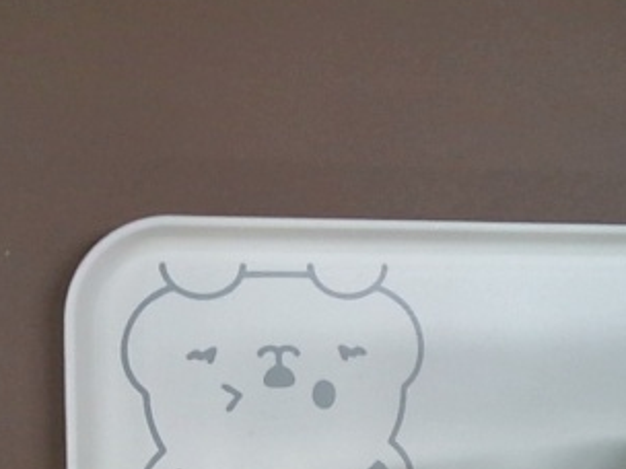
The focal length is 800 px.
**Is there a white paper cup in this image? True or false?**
false

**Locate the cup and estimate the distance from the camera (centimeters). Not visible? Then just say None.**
None

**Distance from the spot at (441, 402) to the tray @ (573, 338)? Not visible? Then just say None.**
5.7 cm

